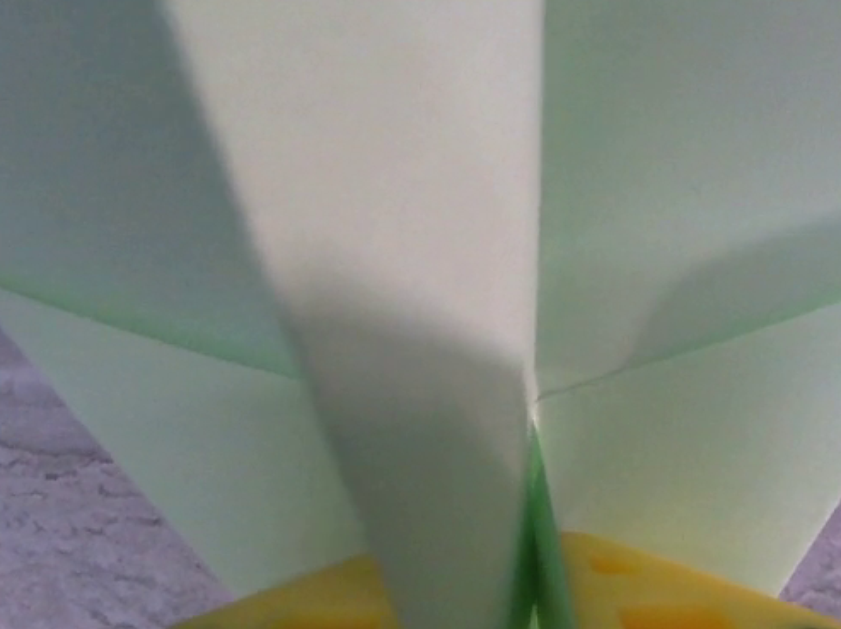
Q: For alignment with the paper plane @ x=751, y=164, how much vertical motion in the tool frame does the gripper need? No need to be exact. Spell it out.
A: Up by fifty-five millimetres
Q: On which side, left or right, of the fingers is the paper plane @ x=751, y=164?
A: Right
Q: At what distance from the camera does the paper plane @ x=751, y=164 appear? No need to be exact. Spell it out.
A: Seventy-five millimetres
